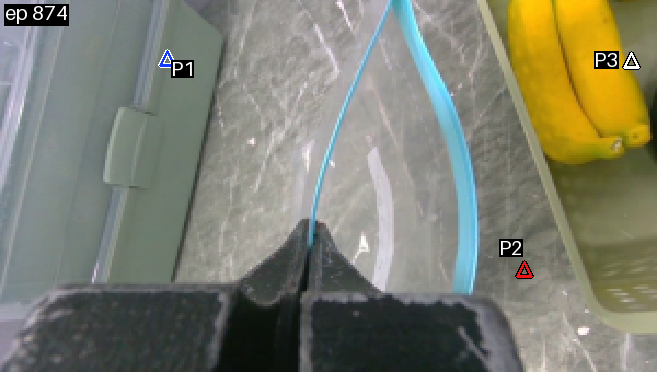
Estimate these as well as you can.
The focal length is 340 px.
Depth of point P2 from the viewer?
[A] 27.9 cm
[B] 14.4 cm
A
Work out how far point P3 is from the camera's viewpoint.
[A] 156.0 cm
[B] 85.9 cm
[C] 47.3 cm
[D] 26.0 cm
D
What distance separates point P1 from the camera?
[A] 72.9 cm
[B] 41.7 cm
B
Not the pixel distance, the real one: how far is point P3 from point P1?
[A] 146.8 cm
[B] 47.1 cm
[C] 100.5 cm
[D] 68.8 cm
B
